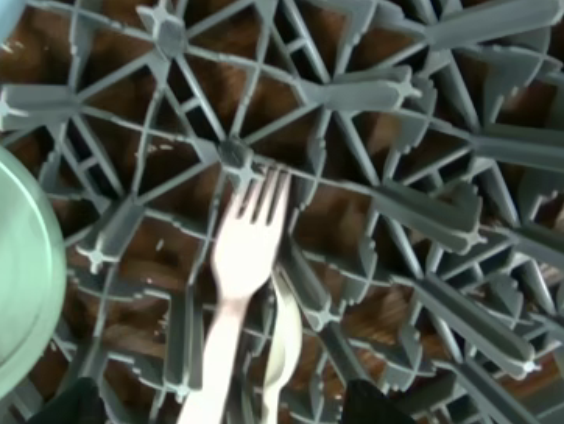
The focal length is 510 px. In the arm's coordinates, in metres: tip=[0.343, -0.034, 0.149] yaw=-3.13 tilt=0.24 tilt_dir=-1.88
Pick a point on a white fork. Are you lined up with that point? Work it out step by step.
White fork: pixel (246, 247)
Spot straight below the gripper: (201, 230)
Error right in the image ≈ 0.019 m
Error up in the image ≈ -0.004 m
Image right, in the arm's axes = (cos(yaw), sin(yaw)) = (cos(-3.13), sin(-3.13)) = (-1.000, -0.012)
Image up, in the arm's axes = (-sin(yaw), cos(yaw)) = (0.012, -1.000)
Move = error right × image right + error up × image up = 0.019 × (-1.000, -0.012) + (-0.004) × (0.012, -1.000) = (-0.019, 0.004) m
Target = tip + move = (0.343, -0.034) + (-0.019, 0.004) = (0.324, -0.030) m
Distance to move = √((-0.019)² + 0.004²) = 0.019 m
Lined up (within 0.02 m)? 0.019 < 0.02, so yes
